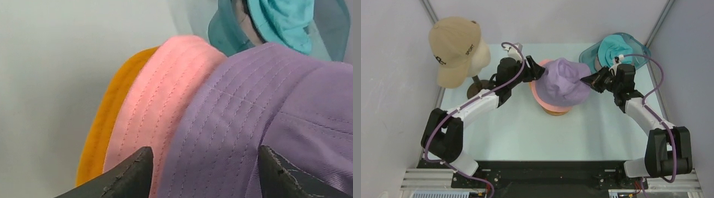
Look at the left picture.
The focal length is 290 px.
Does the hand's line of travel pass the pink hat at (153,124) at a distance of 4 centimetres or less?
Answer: yes
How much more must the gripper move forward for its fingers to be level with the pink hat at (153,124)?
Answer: 0.019 metres
